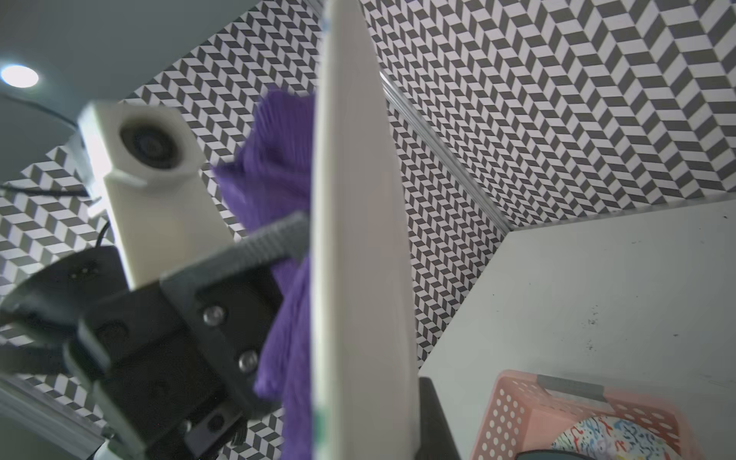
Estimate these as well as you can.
estimated 3D distance, point column 582, row 338 to point column 133, row 139 - 564 mm.
point column 582, row 338 depth from viewpoint - 417 mm.
spatial distance point column 556, row 174 to point column 264, row 57 - 737 mm.
measured depth of point column 556, row 174 - 567 mm.
